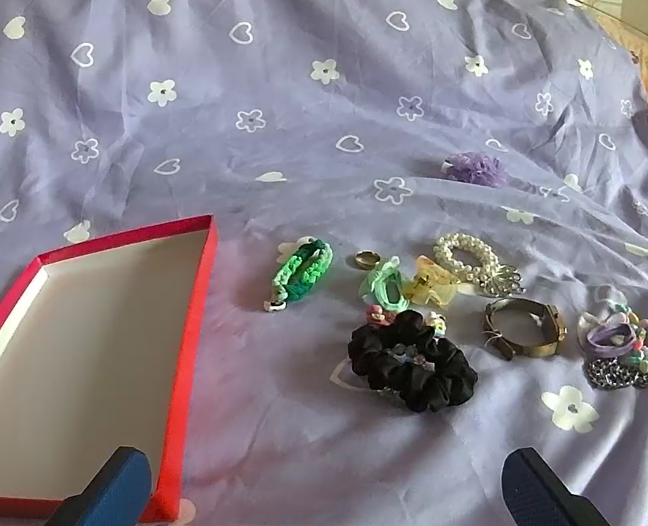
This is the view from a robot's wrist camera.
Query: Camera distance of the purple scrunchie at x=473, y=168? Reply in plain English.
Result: The camera is 48.5 cm from the purple scrunchie at x=473, y=168.
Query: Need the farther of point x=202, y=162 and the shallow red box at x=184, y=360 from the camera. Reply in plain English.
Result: The farther one is point x=202, y=162.
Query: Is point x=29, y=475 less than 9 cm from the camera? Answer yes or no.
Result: No
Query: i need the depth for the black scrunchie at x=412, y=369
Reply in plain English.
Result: Estimated at 21.9 cm.
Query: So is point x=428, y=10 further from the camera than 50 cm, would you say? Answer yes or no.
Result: Yes
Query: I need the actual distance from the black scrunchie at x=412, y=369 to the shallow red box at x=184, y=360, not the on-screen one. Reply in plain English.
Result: About 13.3 cm apart.
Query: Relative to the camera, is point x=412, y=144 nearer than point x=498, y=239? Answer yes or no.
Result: No
